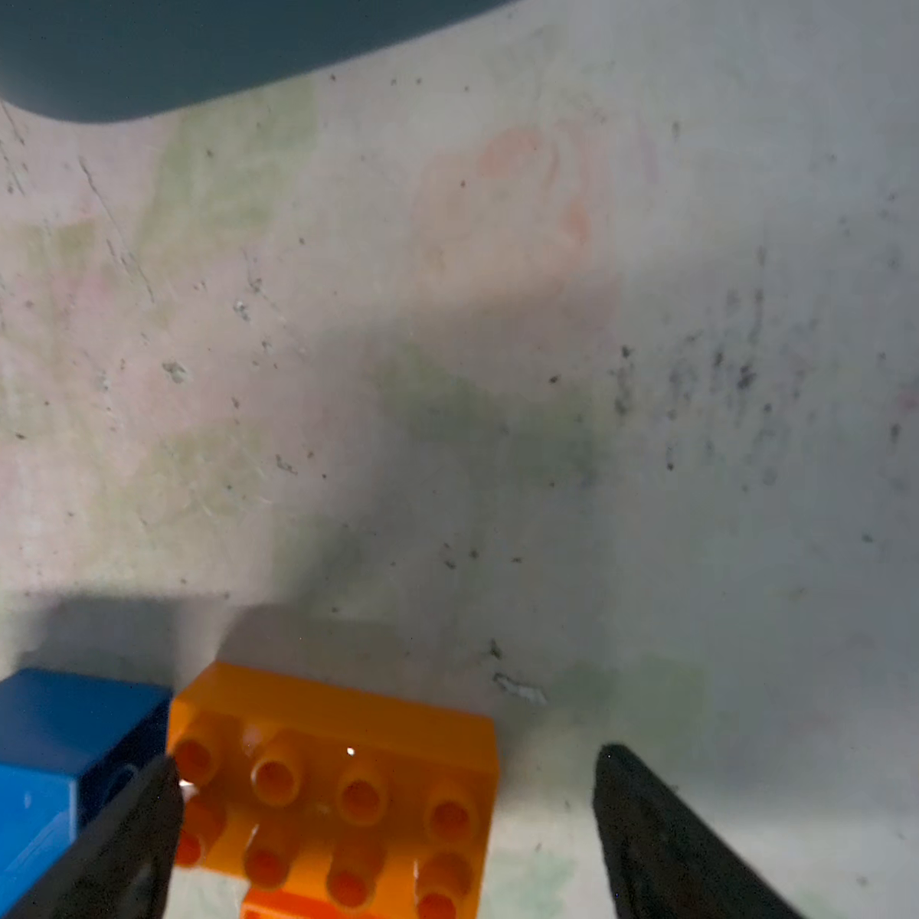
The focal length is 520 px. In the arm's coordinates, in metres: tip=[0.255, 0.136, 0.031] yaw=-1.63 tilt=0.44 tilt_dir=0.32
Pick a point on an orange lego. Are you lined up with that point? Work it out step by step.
Orange lego: at (335, 788)
Where the gripper would land: (378, 774)
Gap right in the picture ≈ -0.007 m
Gap up in the picture ≈ -0.002 m
Picture right, in the arm's axes = (cos(yaw), sin(yaw)) = (cos(-1.63), sin(-1.63)) = (-0.059, -0.998)
Picture up, in the arm's axes = (-sin(yaw), cos(yaw)) = (0.998, -0.059)
Move = gap right × picture right + gap up × picture up = -0.007 × (-0.059, -0.998) + (-0.002) × (0.998, -0.059) = (-0.002, 0.007) m
New position = tip + move = (0.255, 0.136) + (-0.002, 0.007) = (0.253, 0.143) m
Distance to move = √((-0.002)² + 0.007²) = 0.007 m
Lined up (within 0.02 m)? 0.007 < 0.02, so yes
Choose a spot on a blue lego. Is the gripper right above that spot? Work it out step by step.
Blue lego: at (10, 779)
Where the gripper would land: (378, 774)
Gap right in the picture ≈ -0.066 m
Gap up in the picture ≈ -0.001 m
Picture right, in the arm's axes = (cos(yaw), sin(yaw)) = (cos(-1.63), sin(-1.63)) = (-0.059, -0.998)
Picture up, in the arm's axes = (-sin(yaw), cos(yaw)) = (0.998, -0.059)
Move = gap right × picture right + gap up × picture up = -0.066 × (-0.059, -0.998) + (-0.001) × (0.998, -0.059) = (0.003, 0.066) m
New position = tip + move = (0.255, 0.136) + (0.003, 0.066) = (0.258, 0.202) m
Distance to move = √(0.003² + 0.066²) = 0.066 m
Lined up (within 0.02 m)? 0.066 ≥ 0.02, so no
